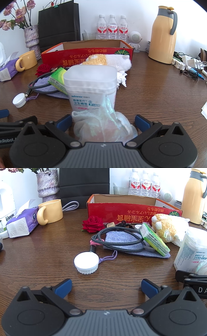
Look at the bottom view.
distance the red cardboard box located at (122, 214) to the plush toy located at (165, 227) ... 14 centimeters.
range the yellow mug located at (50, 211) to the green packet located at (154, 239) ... 36 centimeters.
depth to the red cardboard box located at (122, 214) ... 31 centimeters.
